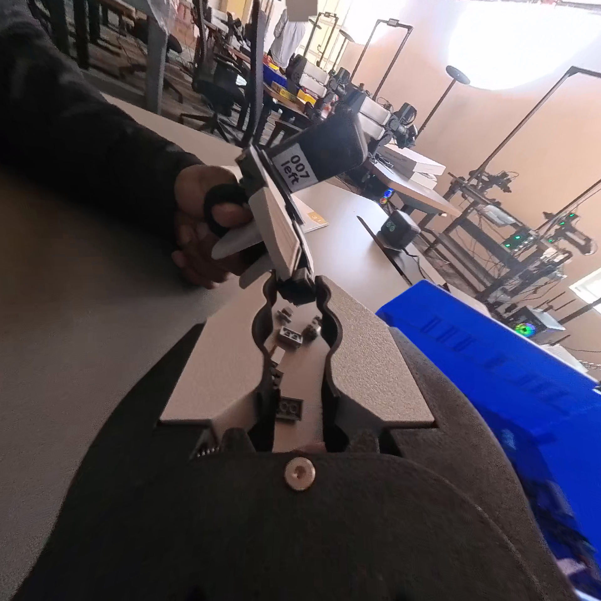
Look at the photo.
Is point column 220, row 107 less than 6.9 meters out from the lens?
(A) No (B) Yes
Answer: (B)
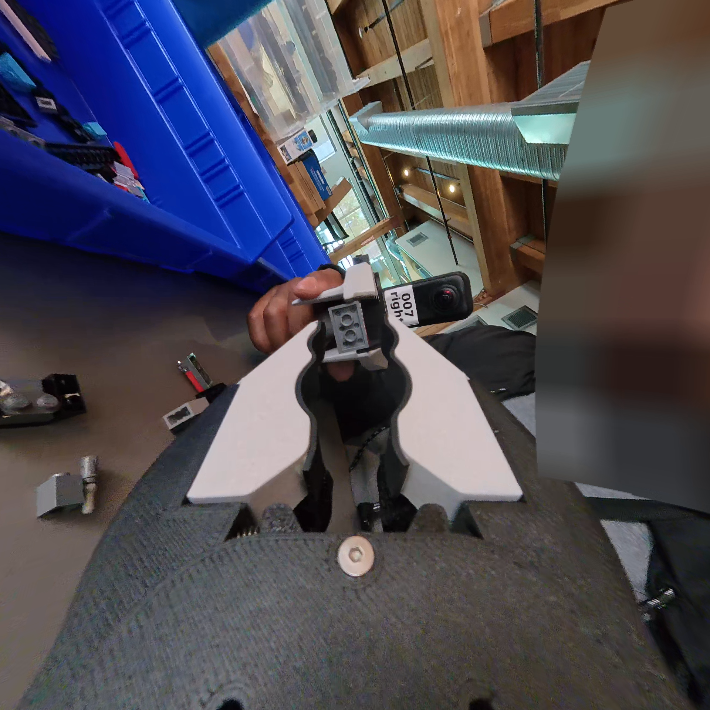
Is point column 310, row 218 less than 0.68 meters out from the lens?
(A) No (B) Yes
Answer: (A)
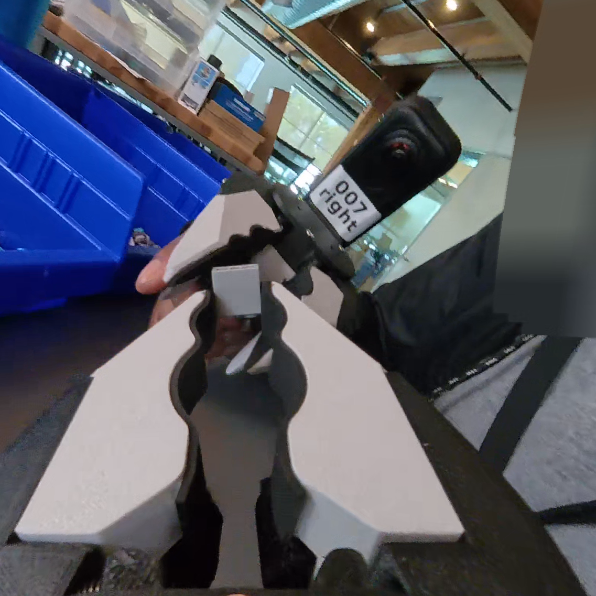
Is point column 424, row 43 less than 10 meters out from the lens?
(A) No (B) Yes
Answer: (B)
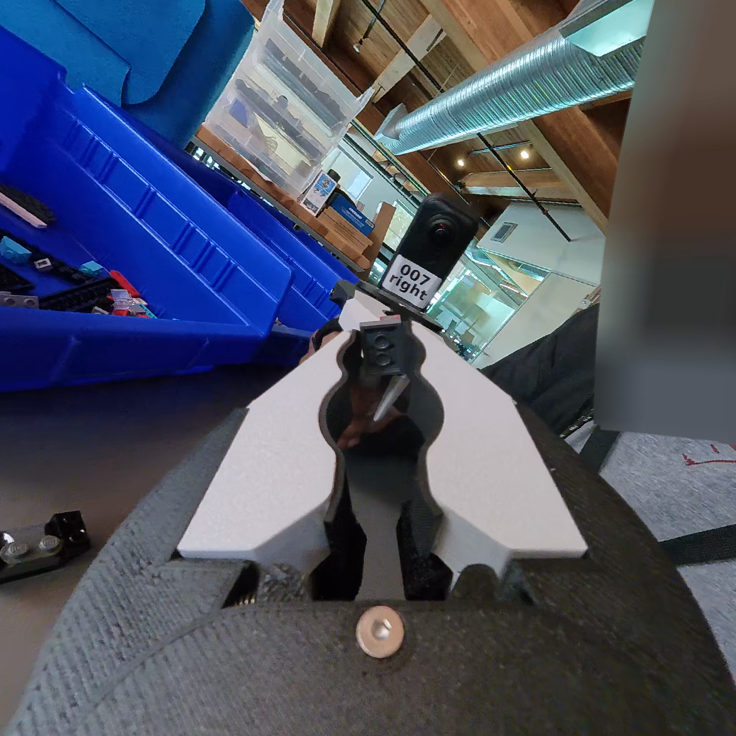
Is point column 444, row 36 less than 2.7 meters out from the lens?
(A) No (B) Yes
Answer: (A)
